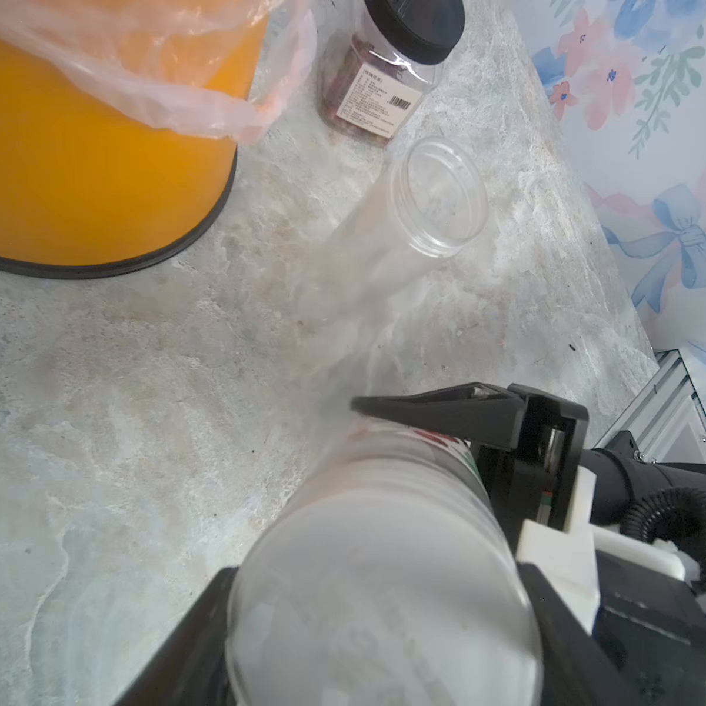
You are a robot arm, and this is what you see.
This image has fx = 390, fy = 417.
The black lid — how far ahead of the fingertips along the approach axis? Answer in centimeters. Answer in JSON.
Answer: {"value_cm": 30.1}
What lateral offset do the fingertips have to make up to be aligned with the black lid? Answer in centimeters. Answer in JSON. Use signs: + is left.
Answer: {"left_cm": -3.3}
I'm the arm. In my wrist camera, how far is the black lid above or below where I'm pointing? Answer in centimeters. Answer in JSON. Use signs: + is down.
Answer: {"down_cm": -16.3}
